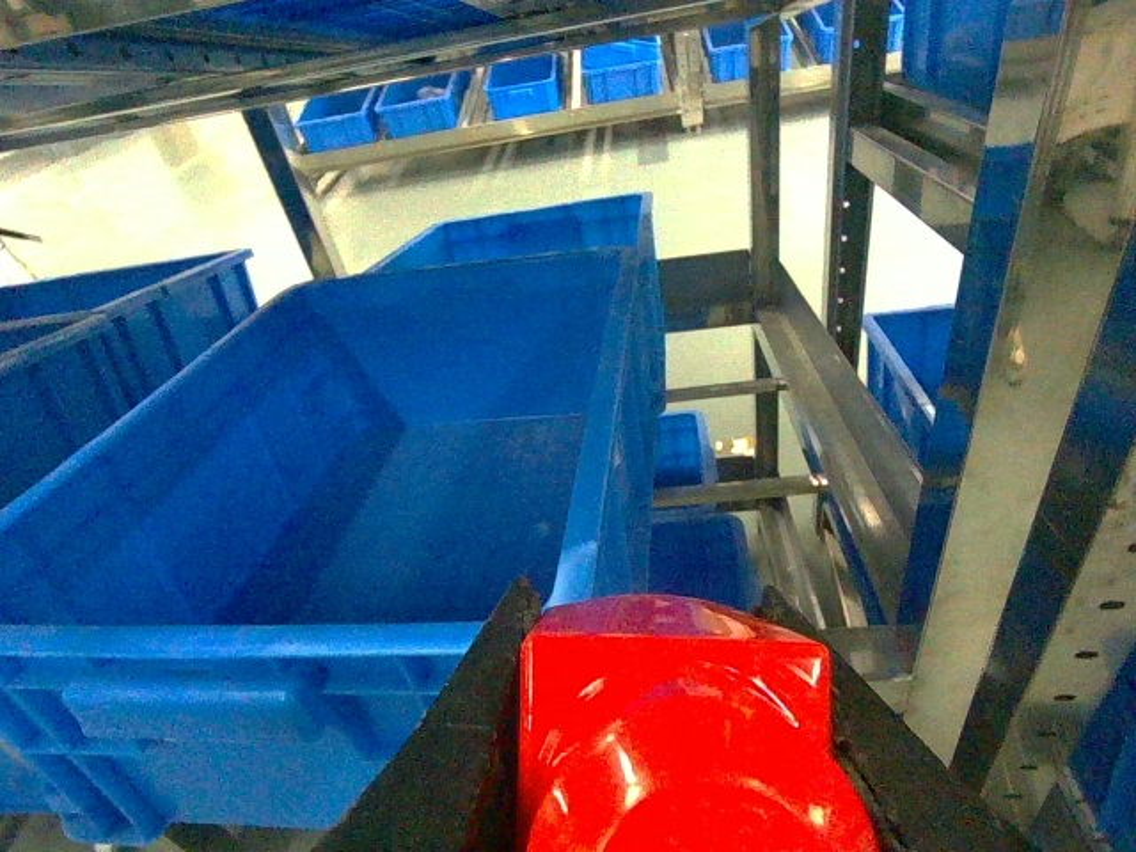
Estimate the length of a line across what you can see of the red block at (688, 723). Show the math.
Real size ≈ 3.0 cm
Edges: (519, 723), (831, 723)
Size in pixels = 831 - 519 = 312 px
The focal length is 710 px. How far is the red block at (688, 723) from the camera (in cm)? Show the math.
Distance from the camera = focal length · real size / size in pixels = 710 · 3.0 / 312 = 6.8 cm
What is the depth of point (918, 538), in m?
0.374
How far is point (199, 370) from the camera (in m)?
0.522
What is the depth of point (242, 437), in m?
0.560
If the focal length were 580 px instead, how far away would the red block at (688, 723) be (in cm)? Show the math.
Distance from the camera = focal length · real size / size in pixels = 580 · 3.0 / 312 = 5.6 cm
